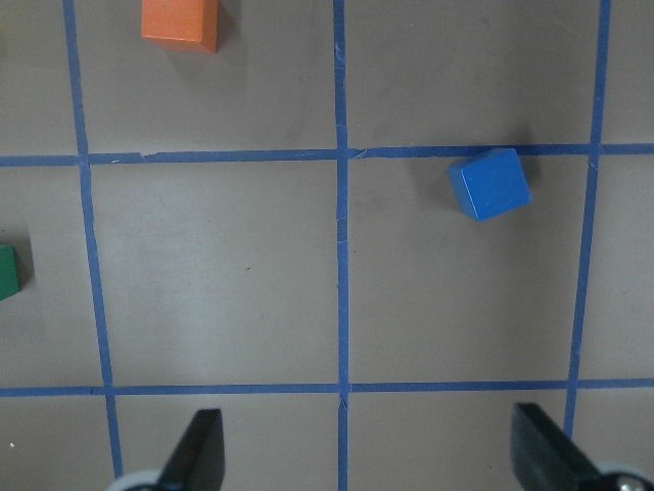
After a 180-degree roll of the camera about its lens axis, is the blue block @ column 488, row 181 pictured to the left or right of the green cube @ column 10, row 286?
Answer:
Left
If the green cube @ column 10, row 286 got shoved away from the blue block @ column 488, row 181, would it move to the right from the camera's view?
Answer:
No
